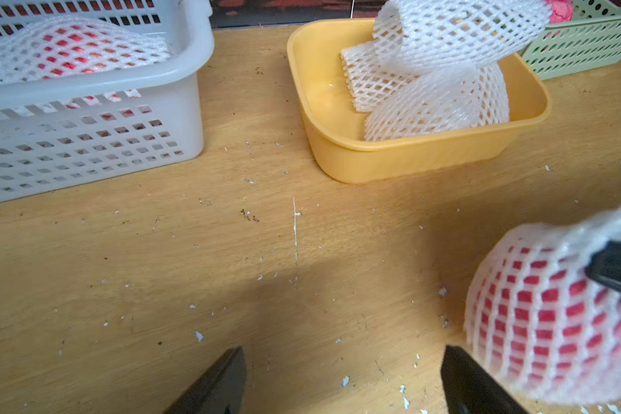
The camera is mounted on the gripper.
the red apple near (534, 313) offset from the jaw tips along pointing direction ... 27 mm.
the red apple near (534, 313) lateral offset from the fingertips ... 95 mm to the right.
